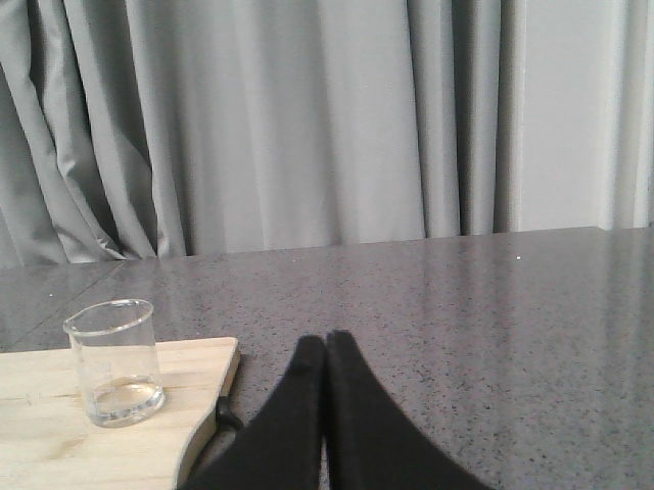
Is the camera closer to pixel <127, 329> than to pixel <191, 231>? Yes
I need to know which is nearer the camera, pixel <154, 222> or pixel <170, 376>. pixel <170, 376>
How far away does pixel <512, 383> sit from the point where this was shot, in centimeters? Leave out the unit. 34.0
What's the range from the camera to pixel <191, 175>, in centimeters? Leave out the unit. 72.3
